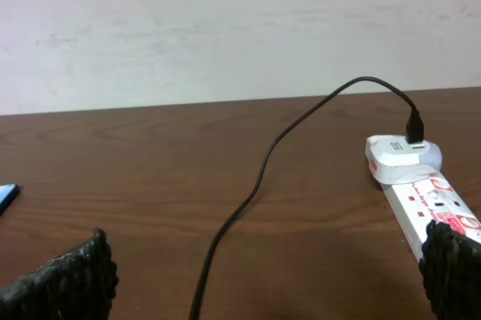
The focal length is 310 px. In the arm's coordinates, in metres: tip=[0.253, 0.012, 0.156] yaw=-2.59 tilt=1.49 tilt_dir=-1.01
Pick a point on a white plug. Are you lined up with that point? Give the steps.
White plug: at (401, 157)
Where the gripper would land if it went straight down: below the image
Error right in the image ≈ 0.132 m
Error up in the image ≈ 0.205 m
Image right, in the arm's axes = (cos(yaw), sin(yaw)) = (cos(-2.59), sin(-2.59)) = (-0.852, -0.524)
Image up, in the arm's axes = (-sin(yaw), cos(yaw)) = (0.524, -0.852)
Move = error right · image right + error up · image up = 0.132 · (-0.852, -0.524) + 0.205 · (0.524, -0.852) = (-0.005, -0.244) m
New position = tip + move = (0.253, 0.012) + (-0.005, -0.244) = (0.248, -0.232) m
Distance to move = √((-0.005)² + (-0.244)²) = 0.244 m
Lined up (within 0.02 m)? 0.244 ≥ 0.02, so no
